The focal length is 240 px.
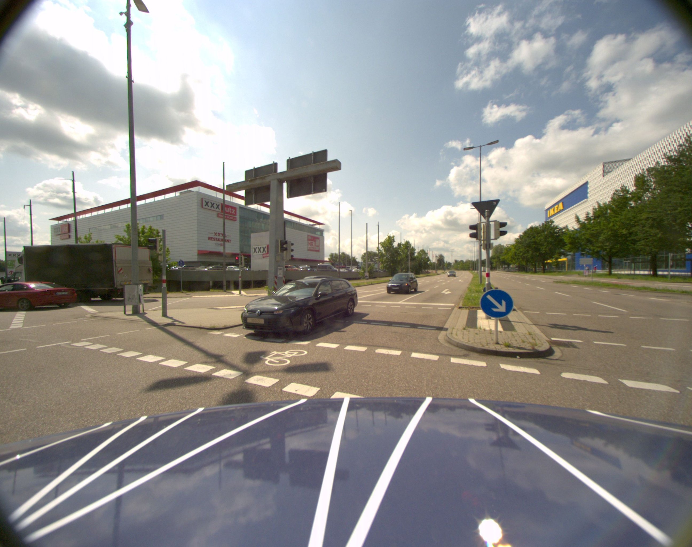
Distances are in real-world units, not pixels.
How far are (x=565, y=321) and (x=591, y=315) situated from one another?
91.8 inches

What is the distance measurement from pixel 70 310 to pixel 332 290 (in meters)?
14.9

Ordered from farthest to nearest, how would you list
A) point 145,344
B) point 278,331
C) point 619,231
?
point 619,231 → point 145,344 → point 278,331

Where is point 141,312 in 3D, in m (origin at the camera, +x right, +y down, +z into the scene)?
(-9.31, 1.64, 10.98)

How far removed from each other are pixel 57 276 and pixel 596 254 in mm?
76832

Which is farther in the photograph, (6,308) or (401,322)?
(6,308)

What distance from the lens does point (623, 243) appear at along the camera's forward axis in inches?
1491

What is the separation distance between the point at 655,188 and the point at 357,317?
4735cm

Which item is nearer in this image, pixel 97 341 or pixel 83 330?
pixel 97 341

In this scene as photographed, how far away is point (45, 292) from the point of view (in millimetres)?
12180

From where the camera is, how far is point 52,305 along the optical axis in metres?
12.2

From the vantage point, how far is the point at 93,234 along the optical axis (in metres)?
34.3

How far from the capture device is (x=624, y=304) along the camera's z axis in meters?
13.9

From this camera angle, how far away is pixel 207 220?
76890mm

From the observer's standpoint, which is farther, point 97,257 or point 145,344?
point 97,257

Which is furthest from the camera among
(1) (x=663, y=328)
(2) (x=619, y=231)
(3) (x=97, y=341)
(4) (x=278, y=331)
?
(2) (x=619, y=231)

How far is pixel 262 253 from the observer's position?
27.1m

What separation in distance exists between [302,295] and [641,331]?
10877 mm

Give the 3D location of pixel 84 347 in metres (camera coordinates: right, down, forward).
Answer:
(-6.67, 1.82, 6.17)

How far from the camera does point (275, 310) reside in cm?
609

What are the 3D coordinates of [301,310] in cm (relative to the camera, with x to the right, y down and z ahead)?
(-117, 88, 617)

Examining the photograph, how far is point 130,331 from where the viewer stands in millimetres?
8040

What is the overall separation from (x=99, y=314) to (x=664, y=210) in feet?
169
